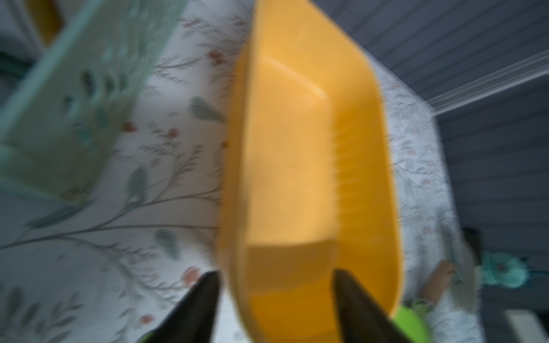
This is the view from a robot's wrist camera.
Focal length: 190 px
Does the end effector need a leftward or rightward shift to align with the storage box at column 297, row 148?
Right
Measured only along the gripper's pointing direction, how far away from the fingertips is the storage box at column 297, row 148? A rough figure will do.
Around 0.14 metres
